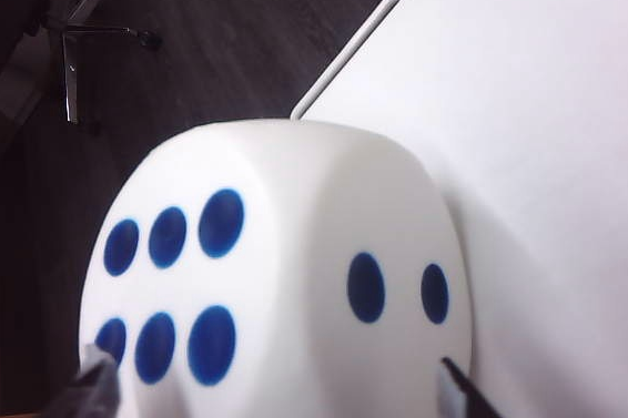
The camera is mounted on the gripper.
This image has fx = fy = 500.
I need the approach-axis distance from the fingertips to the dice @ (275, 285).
12mm
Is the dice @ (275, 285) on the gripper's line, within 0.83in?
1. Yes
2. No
1.
